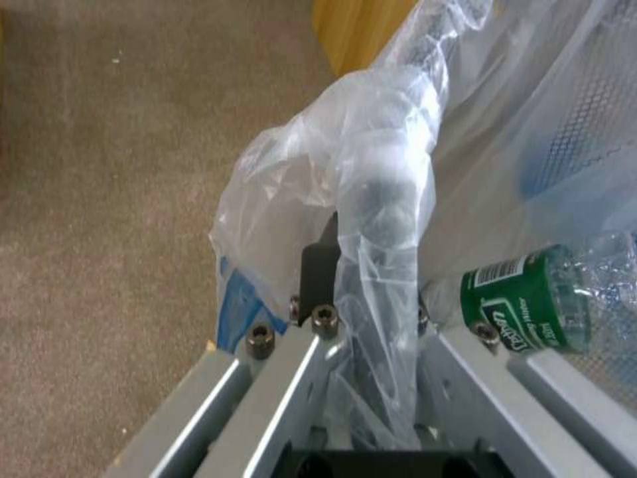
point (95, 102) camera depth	22.6 inches
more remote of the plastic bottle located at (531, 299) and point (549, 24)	the plastic bottle located at (531, 299)
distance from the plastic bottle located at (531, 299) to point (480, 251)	1.6 inches
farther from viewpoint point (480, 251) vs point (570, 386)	point (480, 251)
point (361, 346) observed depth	3.9 inches
